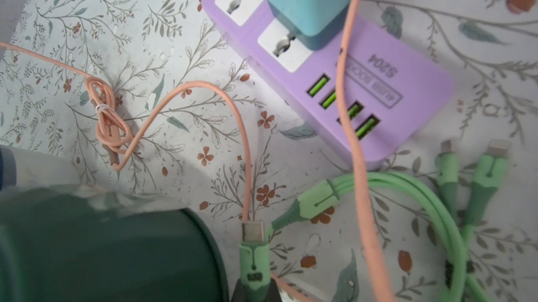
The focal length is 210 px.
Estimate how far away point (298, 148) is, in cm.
13.9
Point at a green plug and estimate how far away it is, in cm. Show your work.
Location: (489, 173)
Edge pixels: (470, 225), (501, 140)
Size in the image = sqrt((501 - 470)^2 + (225 - 140)^2) = 90 px
True size ≈ 4.1 cm
Distance from the camera = focal length * true size / size in the image = 210 * 4.1 / 90 = 9.6 cm
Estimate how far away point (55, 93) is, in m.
0.273
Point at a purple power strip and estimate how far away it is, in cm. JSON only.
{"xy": [399, 87], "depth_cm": 9.4}
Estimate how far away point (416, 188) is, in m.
0.105
